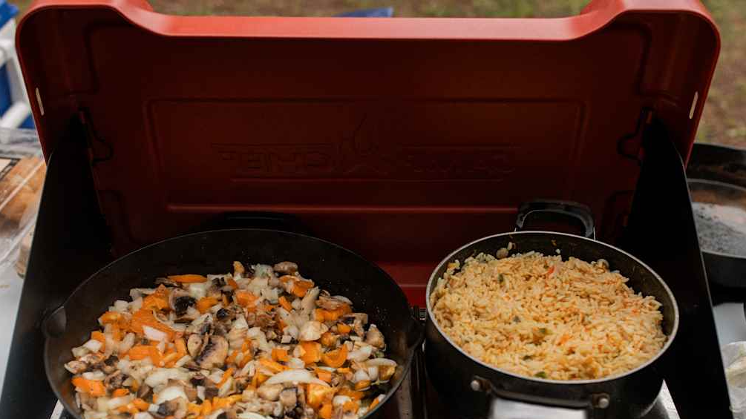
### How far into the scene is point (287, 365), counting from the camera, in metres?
0.847 m

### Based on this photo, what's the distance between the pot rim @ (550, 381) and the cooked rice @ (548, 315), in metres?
0.125 m

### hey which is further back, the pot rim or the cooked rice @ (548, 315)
the cooked rice

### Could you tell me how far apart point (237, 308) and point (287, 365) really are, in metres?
0.092 m

